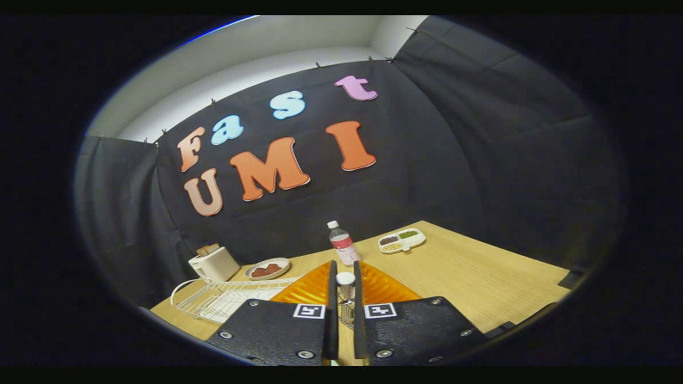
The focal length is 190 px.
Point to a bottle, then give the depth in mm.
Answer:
[341, 242], 529 mm

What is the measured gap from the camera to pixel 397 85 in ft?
2.489

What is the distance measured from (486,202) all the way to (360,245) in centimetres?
68.3

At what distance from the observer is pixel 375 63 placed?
2.508ft

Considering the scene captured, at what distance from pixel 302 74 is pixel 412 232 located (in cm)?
98.9

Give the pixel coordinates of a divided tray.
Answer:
[401,239]

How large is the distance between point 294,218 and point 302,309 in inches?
28.43

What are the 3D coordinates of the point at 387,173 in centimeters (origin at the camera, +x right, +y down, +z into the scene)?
(19.3, -9.2, 77.9)

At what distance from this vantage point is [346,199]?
77.1 centimetres

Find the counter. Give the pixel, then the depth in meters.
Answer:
(483,277), 0.266 meters

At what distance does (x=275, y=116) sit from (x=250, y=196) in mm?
431

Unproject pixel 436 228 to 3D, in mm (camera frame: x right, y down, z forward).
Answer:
(367, 161, 648)

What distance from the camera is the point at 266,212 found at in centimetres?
76.0

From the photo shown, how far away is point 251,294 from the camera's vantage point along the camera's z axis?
44.1cm

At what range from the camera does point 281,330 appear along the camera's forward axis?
5.1cm

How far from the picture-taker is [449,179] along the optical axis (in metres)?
0.778

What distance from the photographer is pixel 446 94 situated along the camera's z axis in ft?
2.291
